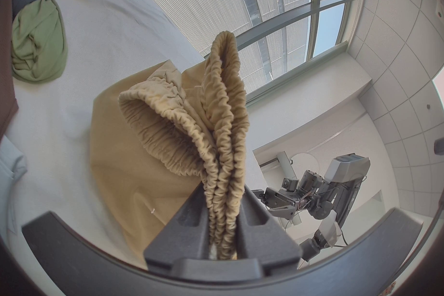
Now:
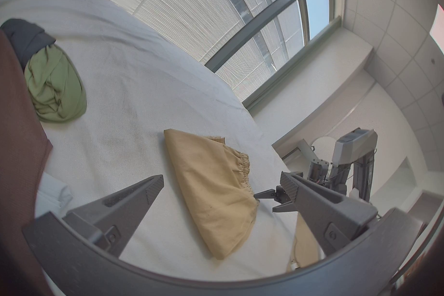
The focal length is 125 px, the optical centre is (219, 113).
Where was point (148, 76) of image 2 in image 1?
[140, 52]
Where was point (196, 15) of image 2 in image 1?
[207, 5]
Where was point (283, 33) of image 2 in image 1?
[288, 45]
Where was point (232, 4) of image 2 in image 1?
[245, 4]
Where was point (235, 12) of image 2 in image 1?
[245, 13]
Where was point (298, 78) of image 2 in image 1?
[292, 91]
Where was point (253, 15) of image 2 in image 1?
[263, 19]
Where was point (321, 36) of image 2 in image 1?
[324, 56]
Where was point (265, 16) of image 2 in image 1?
[274, 24]
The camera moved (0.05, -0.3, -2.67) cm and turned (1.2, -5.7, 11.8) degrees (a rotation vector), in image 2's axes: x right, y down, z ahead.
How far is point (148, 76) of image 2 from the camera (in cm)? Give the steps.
In image 1: (140, 52)
Lens distortion: too large to triangulate
Depth by eye ≈ 34.5 cm
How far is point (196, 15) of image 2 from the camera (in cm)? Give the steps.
In image 1: (207, 5)
Lens distortion: too large to triangulate
Depth by eye ≈ 97.9 cm
